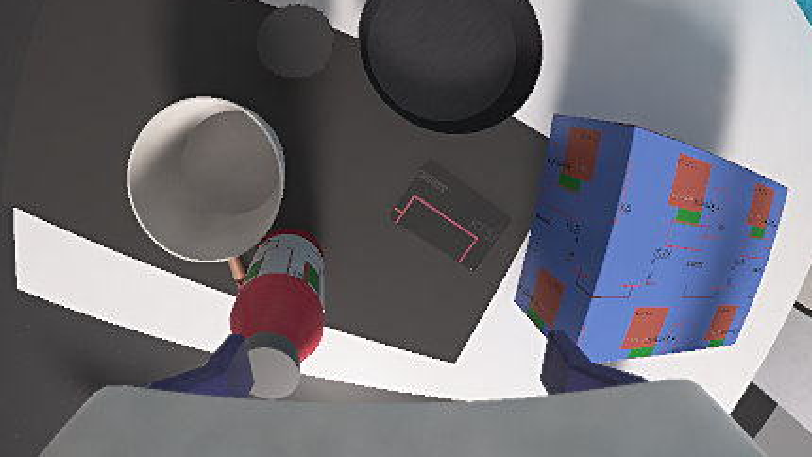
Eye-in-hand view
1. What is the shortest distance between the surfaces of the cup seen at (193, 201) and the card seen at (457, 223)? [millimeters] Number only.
84
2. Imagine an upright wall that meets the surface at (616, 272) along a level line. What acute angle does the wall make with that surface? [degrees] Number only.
90
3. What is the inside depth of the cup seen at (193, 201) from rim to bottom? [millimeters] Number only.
70
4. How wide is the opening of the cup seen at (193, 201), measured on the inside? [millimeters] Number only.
89
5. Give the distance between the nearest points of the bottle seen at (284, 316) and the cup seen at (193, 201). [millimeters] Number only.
13
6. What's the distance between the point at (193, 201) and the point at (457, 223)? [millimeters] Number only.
199
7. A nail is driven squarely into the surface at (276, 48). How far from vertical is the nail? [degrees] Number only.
0
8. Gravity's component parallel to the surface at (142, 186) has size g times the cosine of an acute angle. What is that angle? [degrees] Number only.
4
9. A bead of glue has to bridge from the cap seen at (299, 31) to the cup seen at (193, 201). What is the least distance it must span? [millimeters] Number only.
27
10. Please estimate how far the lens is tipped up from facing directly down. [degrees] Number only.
20
